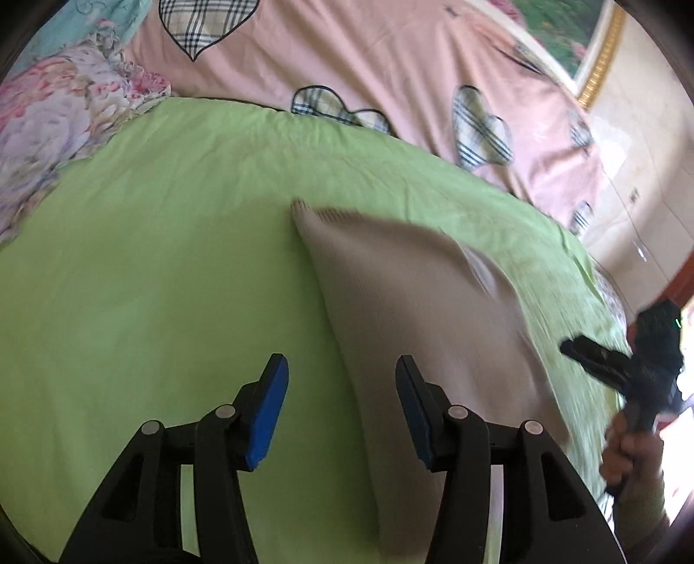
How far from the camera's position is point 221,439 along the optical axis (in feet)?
0.201

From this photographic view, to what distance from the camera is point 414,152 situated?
46.7 centimetres

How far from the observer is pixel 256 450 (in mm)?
67

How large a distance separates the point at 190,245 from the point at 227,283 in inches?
2.15

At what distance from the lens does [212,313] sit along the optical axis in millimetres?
187

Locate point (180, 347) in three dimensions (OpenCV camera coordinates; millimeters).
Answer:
(-115, 41, 162)

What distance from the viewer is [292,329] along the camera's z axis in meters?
0.205

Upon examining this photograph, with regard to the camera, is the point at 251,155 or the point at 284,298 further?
the point at 251,155

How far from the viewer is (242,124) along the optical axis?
0.339m

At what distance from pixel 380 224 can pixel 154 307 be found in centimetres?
23.0

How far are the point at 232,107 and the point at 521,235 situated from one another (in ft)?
2.124

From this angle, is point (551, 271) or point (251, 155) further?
point (551, 271)

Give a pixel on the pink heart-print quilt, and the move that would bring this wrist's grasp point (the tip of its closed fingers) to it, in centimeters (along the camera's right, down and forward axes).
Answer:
(389, 65), offset (8.5, -43.8, 21.6)

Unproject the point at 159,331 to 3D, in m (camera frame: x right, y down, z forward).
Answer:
(-0.133, 0.030, 0.161)

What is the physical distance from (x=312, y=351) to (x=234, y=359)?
2.33 inches

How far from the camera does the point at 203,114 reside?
1.051 feet

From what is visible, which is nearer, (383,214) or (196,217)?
(196,217)

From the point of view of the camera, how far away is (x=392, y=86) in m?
0.383
